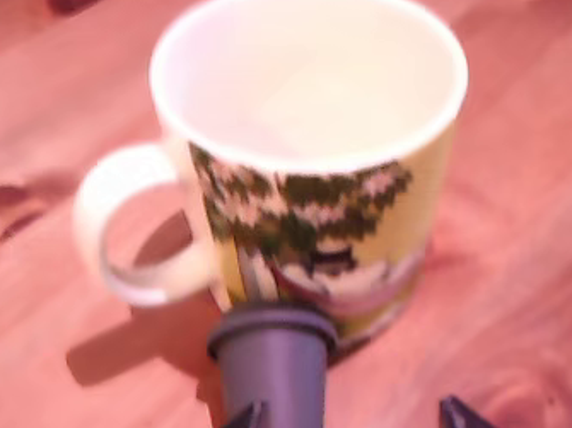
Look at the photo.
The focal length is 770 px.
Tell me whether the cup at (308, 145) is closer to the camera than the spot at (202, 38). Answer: nope
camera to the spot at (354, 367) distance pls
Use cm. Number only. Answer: 23.0
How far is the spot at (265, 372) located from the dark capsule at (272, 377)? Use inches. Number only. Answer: 0.1
